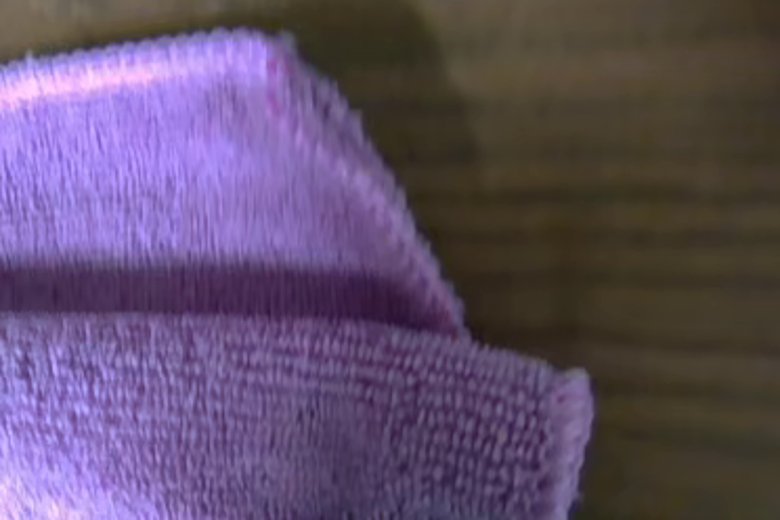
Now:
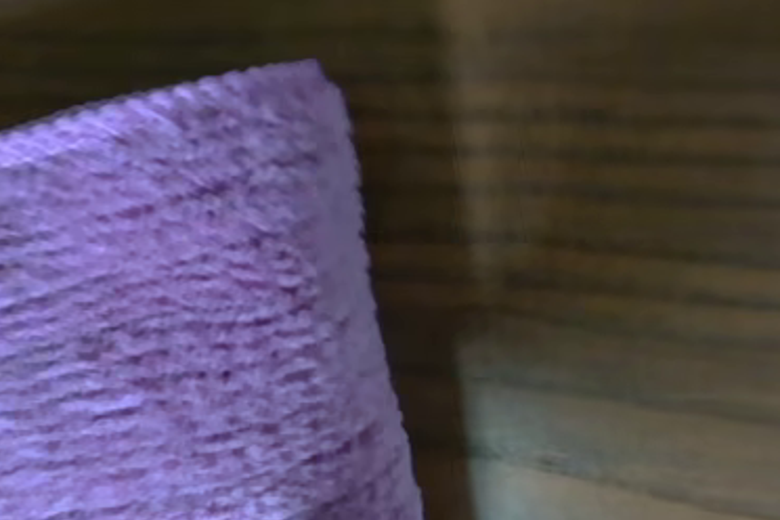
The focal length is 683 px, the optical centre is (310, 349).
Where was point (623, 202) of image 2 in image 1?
[707, 282]
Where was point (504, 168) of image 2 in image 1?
[564, 248]
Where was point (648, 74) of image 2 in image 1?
[723, 139]
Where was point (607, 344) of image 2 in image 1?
[702, 455]
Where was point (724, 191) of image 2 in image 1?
out of view
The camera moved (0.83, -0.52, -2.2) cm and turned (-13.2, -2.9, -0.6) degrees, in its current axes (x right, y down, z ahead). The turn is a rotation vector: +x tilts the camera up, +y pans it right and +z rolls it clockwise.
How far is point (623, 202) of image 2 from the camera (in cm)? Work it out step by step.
In image 1: (707, 282)
Lens distortion: small
Without the rotation = (707, 282) rotated by (13.2, 2.9, 0.6) degrees = (779, 116)
Parallax in x = 779 − 623 = 156 px
Pixels from centre = 779 − 310 = 469 px
Depth = (focal length × move right − pixels from centre × move ahead) ÷ parallax = (683 × 0.83 − 469 × (-2.2)) ÷ 156 = (566.89 − (-1031.8)) ÷ 156 = 1598.69 ÷ 156 = 10.2 cm
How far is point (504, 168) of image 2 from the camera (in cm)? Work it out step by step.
In image 1: (564, 248)
Lens distortion: small
Without the rotation = (564, 248) rotated by (13.2, 2.9, 0.6) degrees = (624, 77)
Parallax in x = 624 − 504 = 120 px
Pixels from centre = 624 − 310 = 314 px
Depth = (focal length × move right − pixels from centre × move ahead) ÷ parallax = (683 × 0.83 − 314 × (-2.2)) ÷ 120 = (566.89 − (-690.8)) ÷ 120 = 1257.69 ÷ 120 = 10.5 cm
